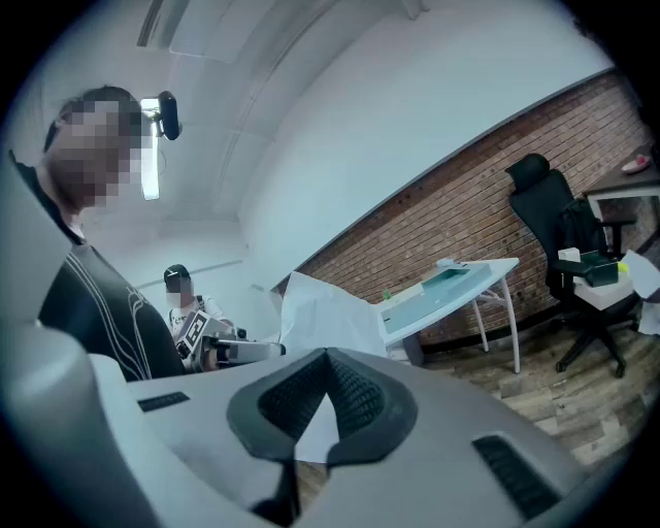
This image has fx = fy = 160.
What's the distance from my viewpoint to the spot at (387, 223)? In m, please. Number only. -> 1.26
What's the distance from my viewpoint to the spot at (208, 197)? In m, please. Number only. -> 2.01
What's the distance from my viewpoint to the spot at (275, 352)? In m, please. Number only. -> 0.18
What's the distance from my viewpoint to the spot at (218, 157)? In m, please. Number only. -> 1.52
